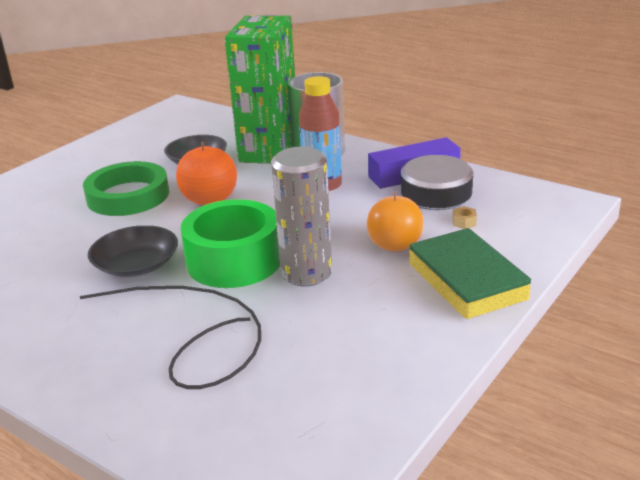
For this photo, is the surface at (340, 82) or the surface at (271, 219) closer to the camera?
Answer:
The surface at (271, 219).
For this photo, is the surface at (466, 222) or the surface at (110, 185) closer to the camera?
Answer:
The surface at (466, 222).
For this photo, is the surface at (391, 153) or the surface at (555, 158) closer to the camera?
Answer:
The surface at (391, 153).
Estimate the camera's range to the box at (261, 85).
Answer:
101.8 centimetres.
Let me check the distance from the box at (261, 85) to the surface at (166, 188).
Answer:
17.5 centimetres.
